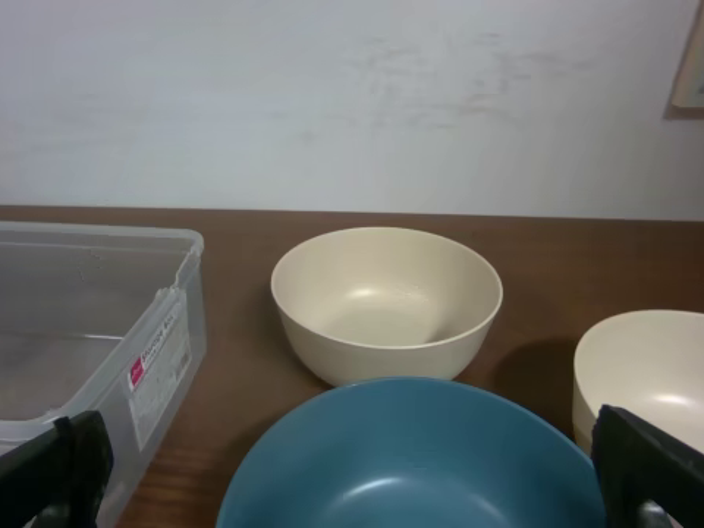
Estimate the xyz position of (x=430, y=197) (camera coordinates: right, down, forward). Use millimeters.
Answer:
(102, -87, 625)

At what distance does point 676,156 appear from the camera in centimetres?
58.9

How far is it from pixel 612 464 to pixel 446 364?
224 mm

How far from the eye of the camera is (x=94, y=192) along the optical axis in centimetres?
63.8

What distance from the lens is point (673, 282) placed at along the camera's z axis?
491mm

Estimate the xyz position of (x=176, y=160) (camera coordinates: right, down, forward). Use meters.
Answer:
(-0.229, -0.135, 0.612)

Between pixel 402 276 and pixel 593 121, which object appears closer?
pixel 402 276

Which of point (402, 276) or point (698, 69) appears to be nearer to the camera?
point (402, 276)

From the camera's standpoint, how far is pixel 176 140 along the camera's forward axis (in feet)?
1.964

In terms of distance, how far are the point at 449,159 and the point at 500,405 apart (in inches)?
16.15

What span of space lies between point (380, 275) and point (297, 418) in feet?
0.717

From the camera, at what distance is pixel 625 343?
1.037 feet

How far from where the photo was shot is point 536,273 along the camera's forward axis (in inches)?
19.74

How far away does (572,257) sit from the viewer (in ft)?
1.746

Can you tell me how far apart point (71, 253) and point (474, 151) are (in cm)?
45.7

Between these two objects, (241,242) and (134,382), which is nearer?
(134,382)

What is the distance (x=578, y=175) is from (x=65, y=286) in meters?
0.579

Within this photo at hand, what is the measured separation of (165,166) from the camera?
61.6cm

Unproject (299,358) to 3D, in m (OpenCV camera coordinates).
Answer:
(-0.038, 0.068, 0.343)

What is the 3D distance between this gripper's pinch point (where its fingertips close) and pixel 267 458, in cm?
14.6

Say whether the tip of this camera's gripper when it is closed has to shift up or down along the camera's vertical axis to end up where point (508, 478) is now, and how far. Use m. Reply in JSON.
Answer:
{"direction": "down", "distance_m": 0.077}

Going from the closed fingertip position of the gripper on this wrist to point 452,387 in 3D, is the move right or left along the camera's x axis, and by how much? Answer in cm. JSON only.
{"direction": "right", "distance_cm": 5.7}

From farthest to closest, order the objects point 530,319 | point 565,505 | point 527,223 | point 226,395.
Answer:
point 527,223
point 530,319
point 226,395
point 565,505

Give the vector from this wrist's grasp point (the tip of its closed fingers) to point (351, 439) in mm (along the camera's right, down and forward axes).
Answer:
(2, 60, 162)

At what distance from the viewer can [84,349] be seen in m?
0.377

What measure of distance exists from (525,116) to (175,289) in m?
0.466

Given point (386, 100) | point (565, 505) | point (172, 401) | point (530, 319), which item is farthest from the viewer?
point (386, 100)
